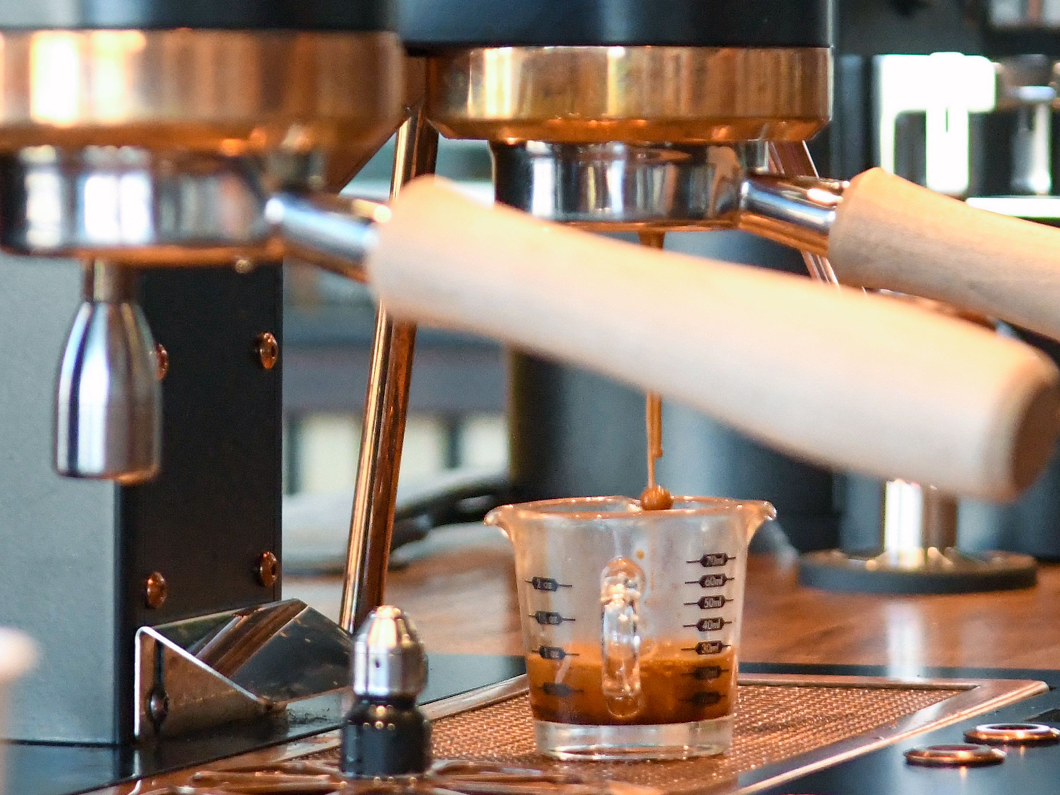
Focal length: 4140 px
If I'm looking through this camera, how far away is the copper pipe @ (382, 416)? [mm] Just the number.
1062
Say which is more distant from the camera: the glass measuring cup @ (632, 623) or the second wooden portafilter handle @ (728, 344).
glass measuring cup
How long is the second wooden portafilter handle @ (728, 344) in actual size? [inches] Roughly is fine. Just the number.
5
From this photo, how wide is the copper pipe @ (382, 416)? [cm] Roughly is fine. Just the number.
1
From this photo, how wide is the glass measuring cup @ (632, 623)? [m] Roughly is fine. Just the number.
0.06
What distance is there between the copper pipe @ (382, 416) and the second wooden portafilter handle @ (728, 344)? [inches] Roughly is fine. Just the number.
14
